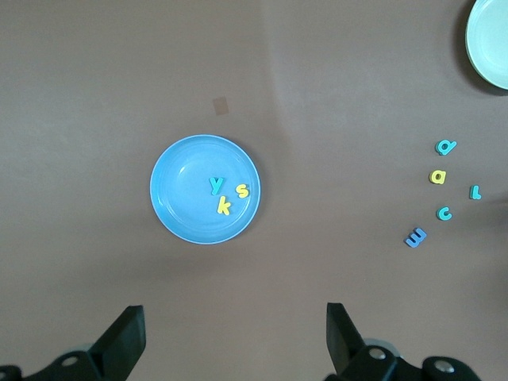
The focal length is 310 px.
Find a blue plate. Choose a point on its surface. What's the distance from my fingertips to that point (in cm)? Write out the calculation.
Where the fingertips would meet: at (237, 310), depth: about 16.4 cm
Blue plate: at (186, 202), depth: about 57.1 cm
Forward = object depth - fingertip depth = 57.1 - 16.4 = 40.7 cm
Right of the fingertips: about -12.0 cm
Down from the fingertips: about -4.6 cm
Straight-line distance = sqrt(forward^2 + right^2 + down^2) = sqrt(40.7^2 + (-12.0)^2 + (-4.6)^2) = 42.7 cm
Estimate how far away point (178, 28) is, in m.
0.533
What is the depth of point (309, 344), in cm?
61.7
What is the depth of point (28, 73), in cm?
54.5
